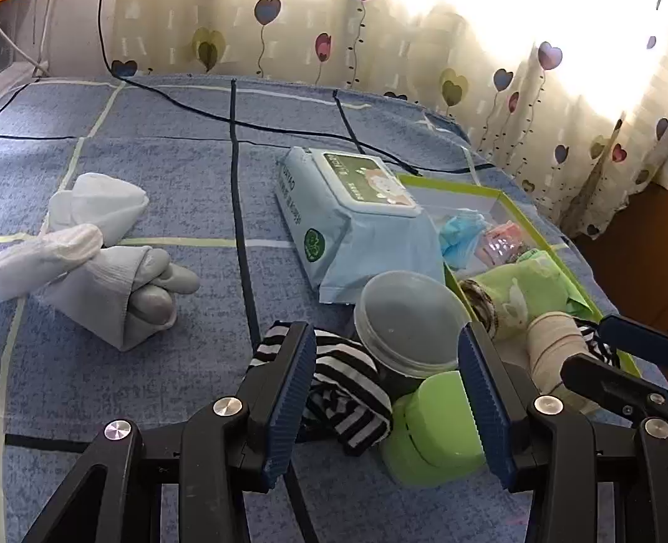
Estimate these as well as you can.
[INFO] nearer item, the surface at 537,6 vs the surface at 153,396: the surface at 153,396
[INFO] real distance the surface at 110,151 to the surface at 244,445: 356 millimetres
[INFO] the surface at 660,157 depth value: 705 millimetres
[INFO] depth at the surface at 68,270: 174 millimetres
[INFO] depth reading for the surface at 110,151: 323 millimetres
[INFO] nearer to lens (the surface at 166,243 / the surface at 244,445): the surface at 244,445
